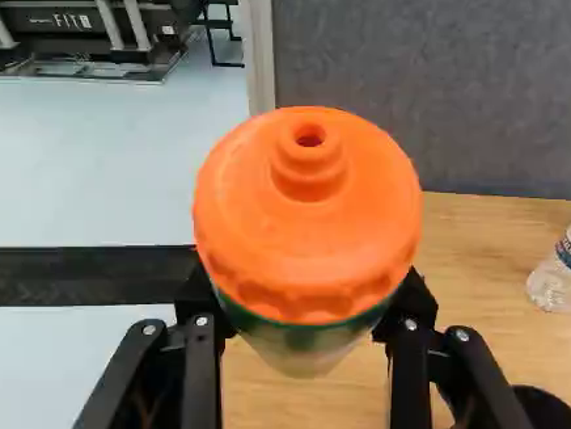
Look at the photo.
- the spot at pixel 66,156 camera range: 191 centimetres
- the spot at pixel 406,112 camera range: 51 centimetres
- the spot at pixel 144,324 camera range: 13 centimetres
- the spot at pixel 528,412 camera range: 23 centimetres
